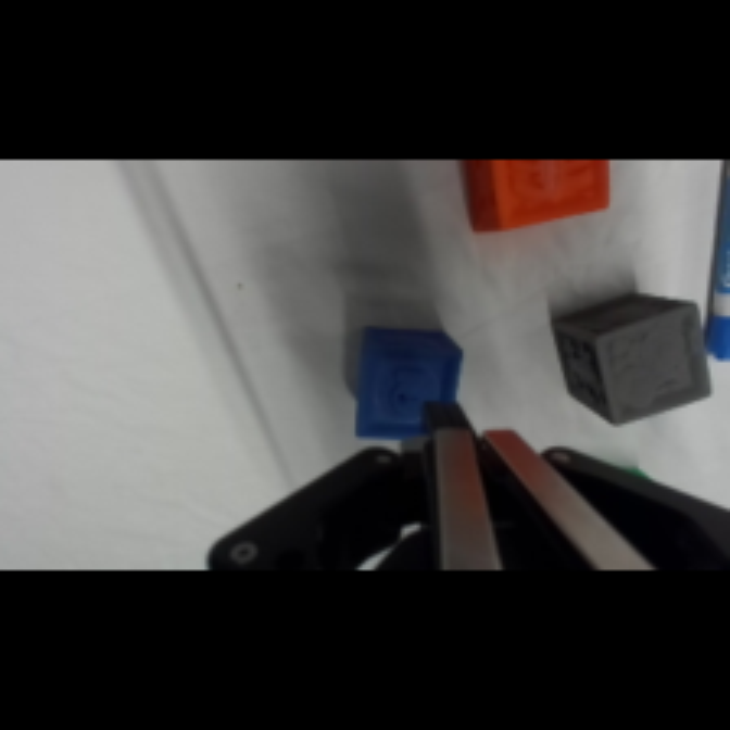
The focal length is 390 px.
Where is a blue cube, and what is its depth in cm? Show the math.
Position in the image: (402, 382)
Edge pixels: (356, 382), (457, 387)
Apparent size = sqrt((457 - 356)^2 + (387 - 382)^2) = 101 px
True size: about 5.6 cm
Distance = focal length * true size / apparent size = 390 * 5.6 / 101 = 21.6 cm
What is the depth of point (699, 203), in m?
0.238
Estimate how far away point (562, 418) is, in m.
0.275
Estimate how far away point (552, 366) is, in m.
0.265
